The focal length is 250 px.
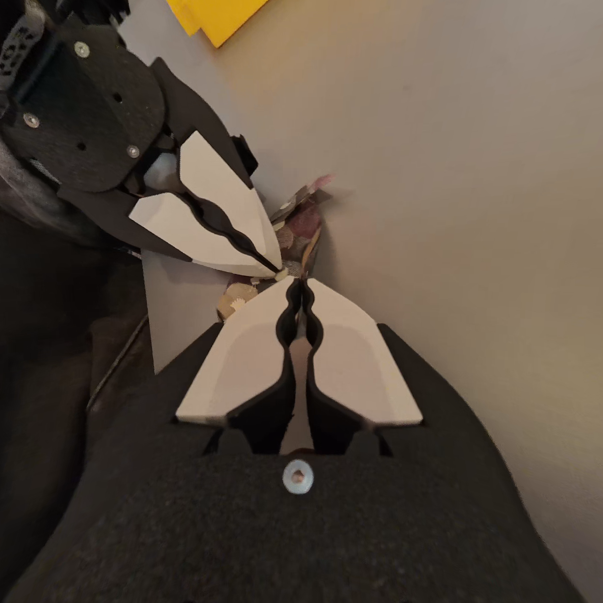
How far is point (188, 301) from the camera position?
0.218 m

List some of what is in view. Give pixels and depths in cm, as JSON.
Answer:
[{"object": "paper", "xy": [301, 225], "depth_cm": 19.0}]

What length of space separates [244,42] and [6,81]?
28.1 cm

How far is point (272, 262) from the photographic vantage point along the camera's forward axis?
6.89 inches

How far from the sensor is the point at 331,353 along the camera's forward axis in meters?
0.082

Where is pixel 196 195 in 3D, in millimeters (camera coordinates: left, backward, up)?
(62, -149, 62)

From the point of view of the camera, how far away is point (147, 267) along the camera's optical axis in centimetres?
25.2

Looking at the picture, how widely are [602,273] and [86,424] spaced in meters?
0.363

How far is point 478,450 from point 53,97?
0.704ft

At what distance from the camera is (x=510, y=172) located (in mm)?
143

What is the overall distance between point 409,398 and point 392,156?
17.0 cm

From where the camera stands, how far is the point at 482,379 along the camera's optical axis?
4.87 inches

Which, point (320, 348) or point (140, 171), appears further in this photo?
point (140, 171)

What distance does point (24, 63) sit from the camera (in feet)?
0.365

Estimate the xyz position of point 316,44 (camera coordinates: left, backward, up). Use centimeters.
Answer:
(-1.4, -24.0, 24.5)

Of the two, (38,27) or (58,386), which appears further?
(58,386)

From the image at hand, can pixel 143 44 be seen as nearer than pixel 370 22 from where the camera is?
No

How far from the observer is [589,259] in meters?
0.119
